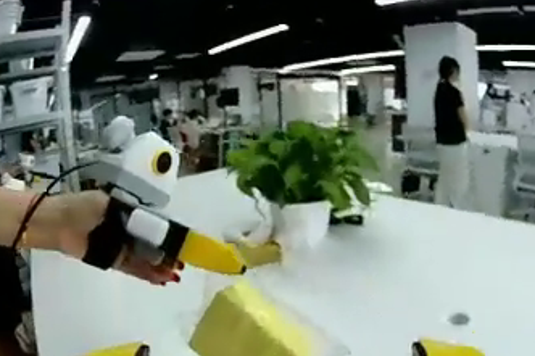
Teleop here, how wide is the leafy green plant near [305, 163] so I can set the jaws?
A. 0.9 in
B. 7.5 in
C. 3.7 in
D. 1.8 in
B
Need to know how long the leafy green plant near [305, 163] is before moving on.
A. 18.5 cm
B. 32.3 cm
B
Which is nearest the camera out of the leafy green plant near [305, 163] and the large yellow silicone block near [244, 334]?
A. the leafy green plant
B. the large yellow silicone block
B
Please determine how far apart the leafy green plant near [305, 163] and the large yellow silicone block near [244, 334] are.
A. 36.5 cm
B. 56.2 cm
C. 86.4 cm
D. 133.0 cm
B
